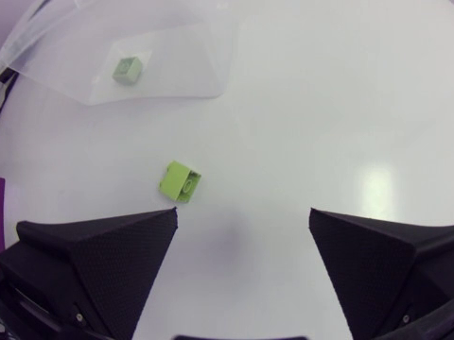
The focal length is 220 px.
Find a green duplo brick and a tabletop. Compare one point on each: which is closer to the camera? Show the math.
Green duplo brick: pixel (180, 181), depth ≈ 17.5 cm
Tabletop: pixel (349, 112), depth ≈ 20.5 cm
Depths: 17.5 < 20.5
Answer: green duplo brick
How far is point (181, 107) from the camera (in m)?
0.232
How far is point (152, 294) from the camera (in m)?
0.186
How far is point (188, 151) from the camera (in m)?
0.218
